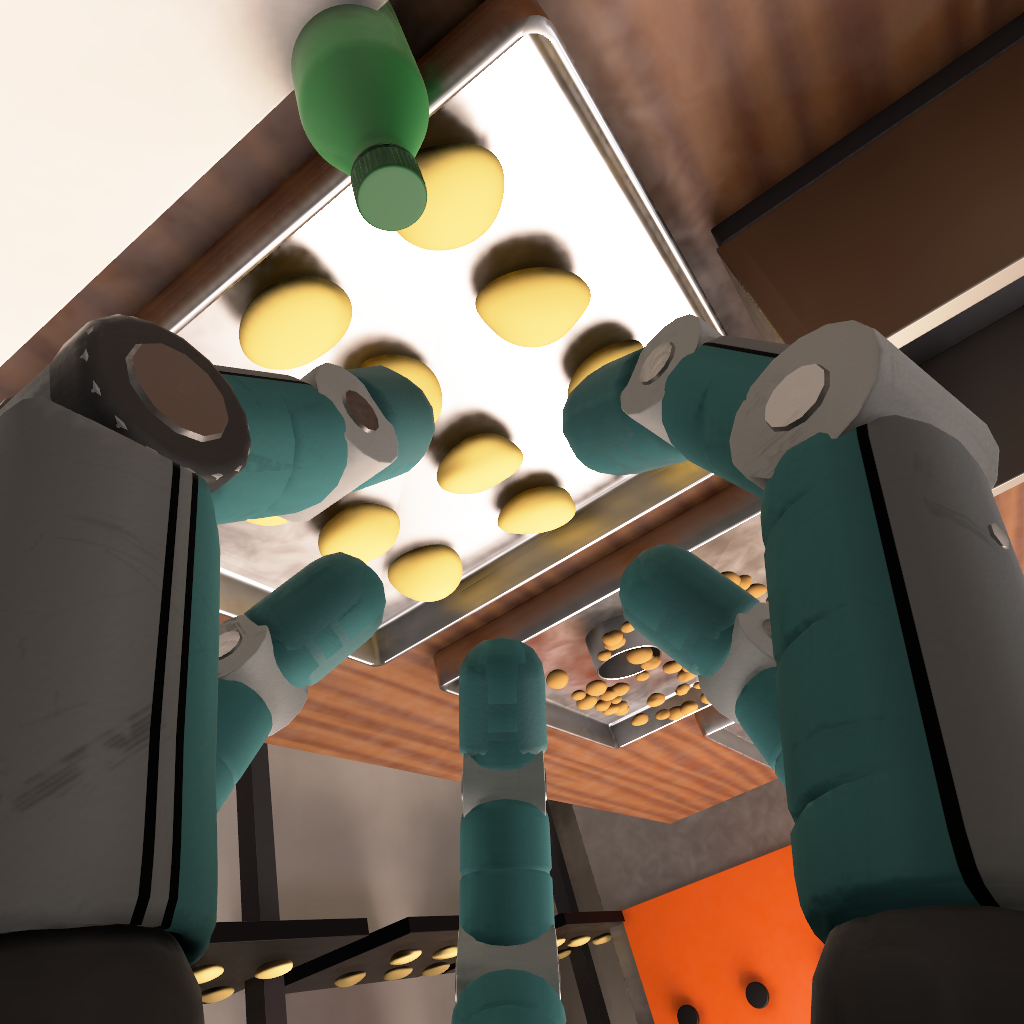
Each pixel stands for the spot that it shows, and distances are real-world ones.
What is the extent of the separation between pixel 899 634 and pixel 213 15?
17.54 inches

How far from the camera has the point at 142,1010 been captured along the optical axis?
0.131 feet

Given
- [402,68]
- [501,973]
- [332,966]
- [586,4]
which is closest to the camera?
[501,973]

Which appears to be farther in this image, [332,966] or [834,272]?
[332,966]

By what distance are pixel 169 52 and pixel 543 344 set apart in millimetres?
328

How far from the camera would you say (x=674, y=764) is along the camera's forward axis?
6.180ft

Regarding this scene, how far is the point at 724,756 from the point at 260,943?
1.16 metres

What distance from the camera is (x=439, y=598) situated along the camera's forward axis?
0.88m

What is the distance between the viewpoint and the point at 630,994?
8.349ft

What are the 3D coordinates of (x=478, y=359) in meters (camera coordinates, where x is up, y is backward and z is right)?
(0.133, -0.656, -0.029)

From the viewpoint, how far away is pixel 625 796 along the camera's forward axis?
6.590 feet

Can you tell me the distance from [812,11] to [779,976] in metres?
2.60

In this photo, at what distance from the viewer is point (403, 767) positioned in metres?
1.41

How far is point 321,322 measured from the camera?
1.791ft

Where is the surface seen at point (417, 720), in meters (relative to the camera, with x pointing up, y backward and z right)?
(-0.347, -1.254, -0.157)

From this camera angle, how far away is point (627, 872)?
2.71m

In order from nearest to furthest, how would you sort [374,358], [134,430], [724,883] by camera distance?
[134,430] < [374,358] < [724,883]

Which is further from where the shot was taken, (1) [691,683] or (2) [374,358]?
(1) [691,683]

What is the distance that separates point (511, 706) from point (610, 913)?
277.3 centimetres

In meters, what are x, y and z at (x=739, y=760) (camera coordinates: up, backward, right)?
(-0.665, -2.021, 0.609)

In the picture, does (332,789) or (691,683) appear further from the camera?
(332,789)

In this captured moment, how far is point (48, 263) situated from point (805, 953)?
8.711 feet

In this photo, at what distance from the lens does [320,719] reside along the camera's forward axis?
3.791 ft
